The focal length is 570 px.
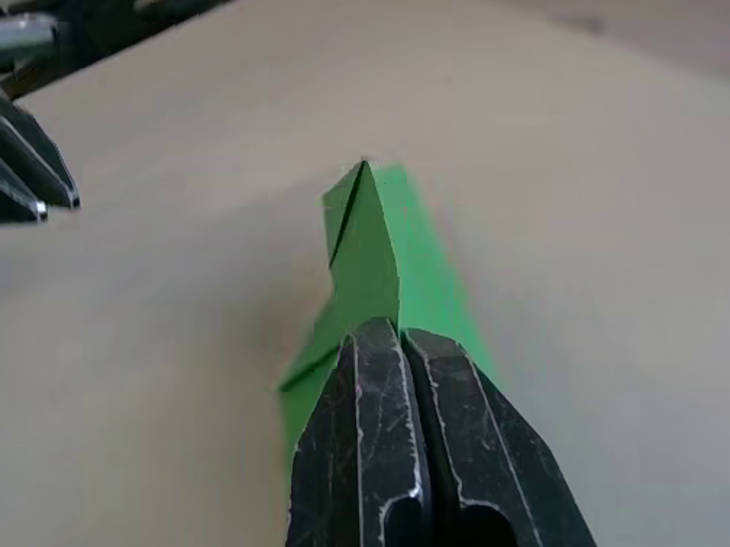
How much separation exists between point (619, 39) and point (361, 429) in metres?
0.283

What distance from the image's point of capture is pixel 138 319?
0.766 feet

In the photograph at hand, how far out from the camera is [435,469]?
0.205 ft

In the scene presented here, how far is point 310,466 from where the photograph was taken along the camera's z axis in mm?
64

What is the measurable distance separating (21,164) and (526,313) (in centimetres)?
15.4

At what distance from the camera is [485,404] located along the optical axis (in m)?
0.070

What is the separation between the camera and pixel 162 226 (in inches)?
10.89

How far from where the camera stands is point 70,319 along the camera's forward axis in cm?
24.4

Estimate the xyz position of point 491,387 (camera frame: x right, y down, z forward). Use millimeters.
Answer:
(16, 15, 73)

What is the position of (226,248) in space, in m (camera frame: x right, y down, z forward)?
(-0.061, -0.011, 0.251)

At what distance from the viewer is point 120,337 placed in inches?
8.96

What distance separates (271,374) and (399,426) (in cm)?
13.4

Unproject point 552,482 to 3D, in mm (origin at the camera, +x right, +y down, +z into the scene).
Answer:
(20, 23, 62)

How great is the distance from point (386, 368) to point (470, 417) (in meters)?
0.013

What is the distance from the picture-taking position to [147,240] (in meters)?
0.271

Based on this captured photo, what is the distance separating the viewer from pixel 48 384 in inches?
8.60
